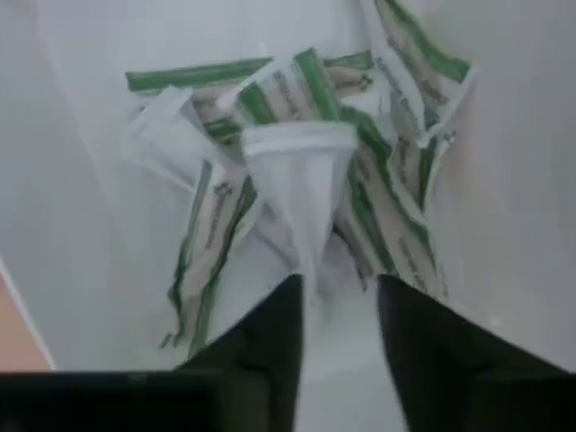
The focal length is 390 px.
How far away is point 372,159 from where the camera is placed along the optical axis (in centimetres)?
12.5

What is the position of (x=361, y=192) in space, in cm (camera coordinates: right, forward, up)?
(2.5, 12.8, 0.8)

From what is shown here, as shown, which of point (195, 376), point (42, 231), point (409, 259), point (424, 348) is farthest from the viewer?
point (409, 259)

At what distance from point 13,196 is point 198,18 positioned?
0.076 meters

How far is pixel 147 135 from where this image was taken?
0.124 metres

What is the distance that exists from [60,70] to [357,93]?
96 mm

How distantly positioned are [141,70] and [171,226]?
53mm

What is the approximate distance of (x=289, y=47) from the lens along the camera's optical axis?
0.421 feet

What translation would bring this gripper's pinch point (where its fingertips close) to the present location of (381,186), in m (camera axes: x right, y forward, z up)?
(0.017, 0.019, 0.030)

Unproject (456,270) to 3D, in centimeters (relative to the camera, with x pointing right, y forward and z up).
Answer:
(6.4, 14.4, -2.1)

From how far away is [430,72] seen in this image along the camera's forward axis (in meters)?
0.119

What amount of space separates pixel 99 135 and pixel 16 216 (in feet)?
0.142

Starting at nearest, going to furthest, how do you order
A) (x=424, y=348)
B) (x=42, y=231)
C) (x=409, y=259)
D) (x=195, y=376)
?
1. (x=195, y=376)
2. (x=424, y=348)
3. (x=42, y=231)
4. (x=409, y=259)

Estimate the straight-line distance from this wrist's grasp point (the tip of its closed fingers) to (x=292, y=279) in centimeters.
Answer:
1.5

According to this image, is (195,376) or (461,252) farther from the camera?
(461,252)

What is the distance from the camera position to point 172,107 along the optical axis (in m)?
0.121

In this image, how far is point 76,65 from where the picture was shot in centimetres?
12.8

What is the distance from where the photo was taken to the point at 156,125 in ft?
0.402

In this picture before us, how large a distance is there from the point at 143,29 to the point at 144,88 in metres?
0.018

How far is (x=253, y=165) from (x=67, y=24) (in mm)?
77

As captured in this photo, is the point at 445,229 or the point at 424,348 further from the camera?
the point at 445,229

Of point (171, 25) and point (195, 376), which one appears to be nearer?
point (195, 376)

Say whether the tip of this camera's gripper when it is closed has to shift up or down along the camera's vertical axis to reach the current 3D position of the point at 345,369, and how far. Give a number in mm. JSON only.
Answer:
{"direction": "down", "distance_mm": 45}

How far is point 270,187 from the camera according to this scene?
0.363ft

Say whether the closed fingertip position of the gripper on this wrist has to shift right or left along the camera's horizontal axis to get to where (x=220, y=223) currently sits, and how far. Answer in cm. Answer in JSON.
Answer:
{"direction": "left", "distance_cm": 3.6}

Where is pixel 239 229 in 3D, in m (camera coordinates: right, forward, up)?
(-0.016, 0.128, -0.005)

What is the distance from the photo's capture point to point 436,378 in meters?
0.068
